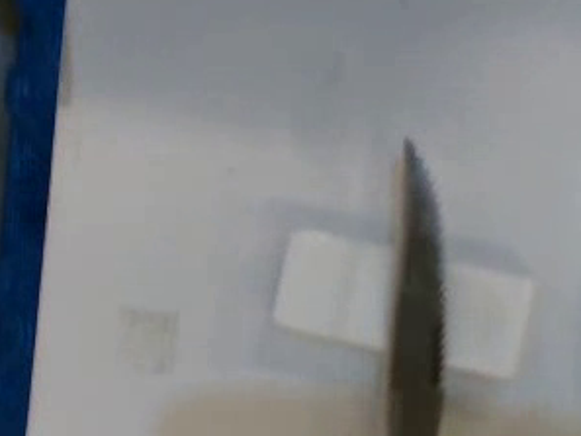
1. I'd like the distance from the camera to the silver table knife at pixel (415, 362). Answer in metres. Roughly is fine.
0.35 m
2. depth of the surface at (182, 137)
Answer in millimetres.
376 mm
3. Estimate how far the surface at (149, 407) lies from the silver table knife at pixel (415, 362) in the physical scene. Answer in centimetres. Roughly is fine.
9 cm
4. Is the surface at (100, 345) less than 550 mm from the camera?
yes
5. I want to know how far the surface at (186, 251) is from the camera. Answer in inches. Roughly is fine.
15 in
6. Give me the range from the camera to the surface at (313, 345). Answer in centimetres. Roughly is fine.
36 cm
